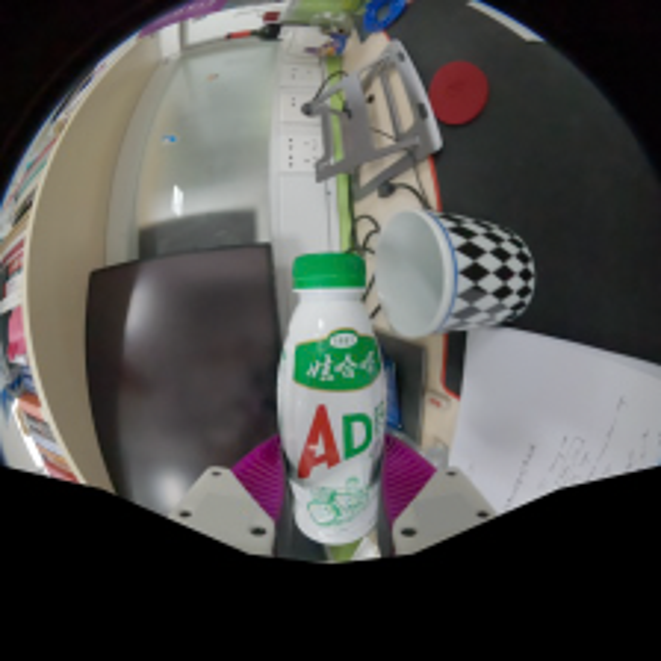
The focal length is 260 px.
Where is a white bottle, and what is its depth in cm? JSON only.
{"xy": [331, 385], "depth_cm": 9.8}
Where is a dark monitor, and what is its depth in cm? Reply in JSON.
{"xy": [184, 349], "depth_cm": 29.4}
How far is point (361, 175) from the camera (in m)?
0.373
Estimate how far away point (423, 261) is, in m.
0.144
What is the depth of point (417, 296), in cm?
15.3
